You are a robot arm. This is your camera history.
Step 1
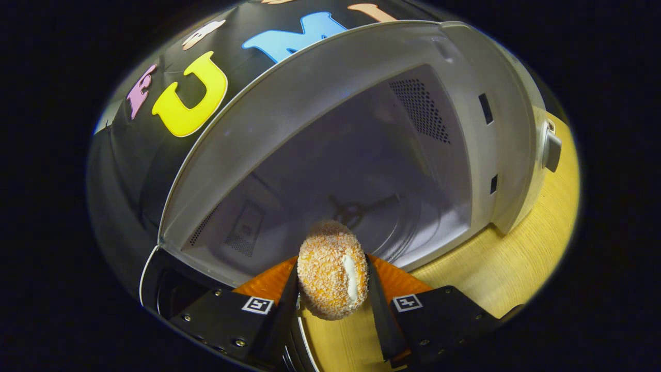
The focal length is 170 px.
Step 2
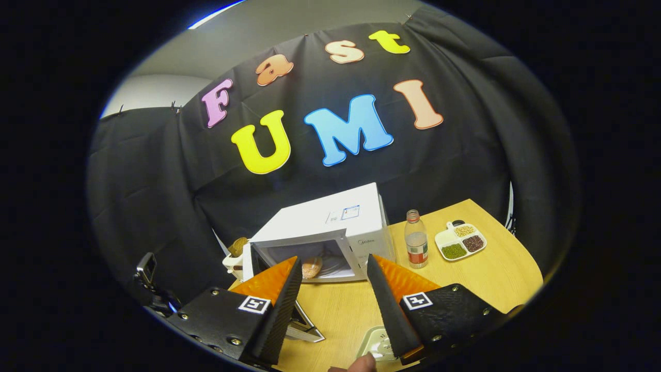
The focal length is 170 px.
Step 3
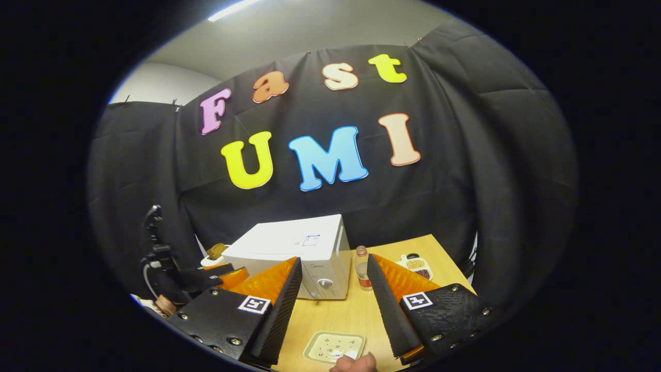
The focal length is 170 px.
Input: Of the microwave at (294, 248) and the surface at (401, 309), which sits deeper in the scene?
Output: The microwave at (294, 248).
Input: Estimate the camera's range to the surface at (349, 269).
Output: Around 60.2 centimetres.
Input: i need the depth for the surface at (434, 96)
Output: Around 55.4 centimetres.
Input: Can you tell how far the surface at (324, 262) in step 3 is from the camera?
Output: Around 41.0 centimetres.
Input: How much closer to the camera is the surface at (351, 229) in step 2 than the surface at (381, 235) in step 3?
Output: 48.3 centimetres.
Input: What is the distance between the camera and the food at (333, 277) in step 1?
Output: Around 10.4 centimetres.
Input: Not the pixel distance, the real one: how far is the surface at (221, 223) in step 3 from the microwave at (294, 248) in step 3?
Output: Around 74.0 centimetres.
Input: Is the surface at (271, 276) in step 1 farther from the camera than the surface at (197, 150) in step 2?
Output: No.
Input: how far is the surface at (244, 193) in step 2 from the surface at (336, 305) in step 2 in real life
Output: Around 78.1 centimetres.
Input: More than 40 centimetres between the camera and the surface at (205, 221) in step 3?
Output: Yes.
